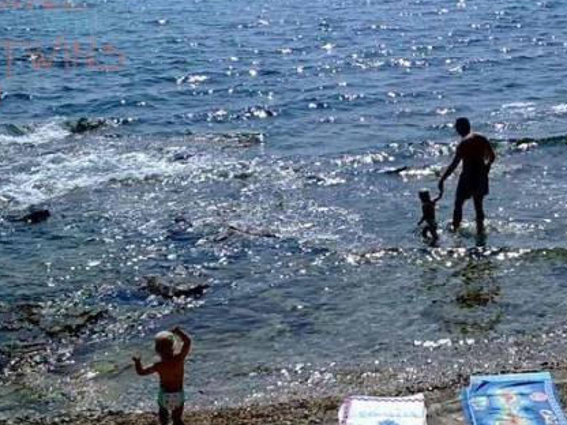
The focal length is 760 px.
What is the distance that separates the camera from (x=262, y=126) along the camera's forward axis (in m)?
23.2

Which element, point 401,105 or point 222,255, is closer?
point 222,255

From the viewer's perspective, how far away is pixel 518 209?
47.8ft

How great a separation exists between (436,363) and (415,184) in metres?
8.07

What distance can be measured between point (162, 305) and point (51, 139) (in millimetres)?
12439

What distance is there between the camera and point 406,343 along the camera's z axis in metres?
9.68

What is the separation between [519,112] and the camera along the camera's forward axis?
888 inches

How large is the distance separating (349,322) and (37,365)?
13.5ft

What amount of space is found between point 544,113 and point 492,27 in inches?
867

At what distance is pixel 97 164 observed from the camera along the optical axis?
19.6 m

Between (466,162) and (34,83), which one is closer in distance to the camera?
(466,162)

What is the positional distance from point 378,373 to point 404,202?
6.99 metres

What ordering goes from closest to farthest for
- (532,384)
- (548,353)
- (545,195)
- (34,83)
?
(532,384)
(548,353)
(545,195)
(34,83)

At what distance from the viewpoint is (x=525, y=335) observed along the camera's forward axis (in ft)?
31.2

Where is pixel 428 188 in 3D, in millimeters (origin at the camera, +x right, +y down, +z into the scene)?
(3168, -526, 16437)

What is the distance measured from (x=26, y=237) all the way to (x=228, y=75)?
1833 cm

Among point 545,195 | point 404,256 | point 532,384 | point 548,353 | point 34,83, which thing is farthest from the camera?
point 34,83

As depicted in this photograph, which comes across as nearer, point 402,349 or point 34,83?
point 402,349

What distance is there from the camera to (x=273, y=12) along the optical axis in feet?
192

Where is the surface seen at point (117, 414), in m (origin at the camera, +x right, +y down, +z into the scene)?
(-1.85, 2.27, 8.61)

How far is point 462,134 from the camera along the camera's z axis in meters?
12.3

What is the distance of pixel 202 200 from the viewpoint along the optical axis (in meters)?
16.2

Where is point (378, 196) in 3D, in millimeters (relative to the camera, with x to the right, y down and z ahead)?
(2010, -334, 16047)
